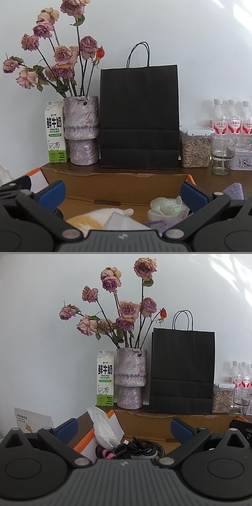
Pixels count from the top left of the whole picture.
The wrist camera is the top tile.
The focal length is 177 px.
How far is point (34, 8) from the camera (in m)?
0.63
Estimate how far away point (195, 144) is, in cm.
52.4
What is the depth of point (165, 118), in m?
0.52
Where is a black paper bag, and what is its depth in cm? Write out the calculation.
Location: (139, 116)
Edge pixels: (100, 105), (178, 105)
Size in pixels = 178 - 100 = 78 px
Real size ≈ 24.7 cm
Depth = focal length · real size / size in pixels = 177 · 24.7 / 78 = 56.0 cm
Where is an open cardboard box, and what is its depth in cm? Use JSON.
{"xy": [119, 184], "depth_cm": 34.6}
